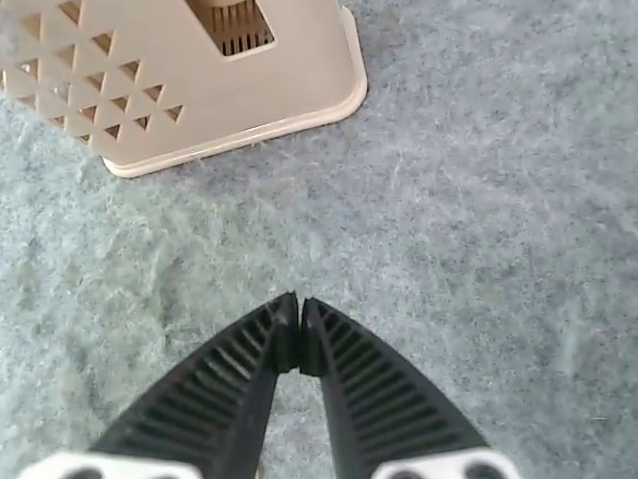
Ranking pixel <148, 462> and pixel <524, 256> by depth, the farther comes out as pixel <524, 256>.
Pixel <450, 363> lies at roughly 19.1 cm from the camera.
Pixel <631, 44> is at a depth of 21.3 cm.
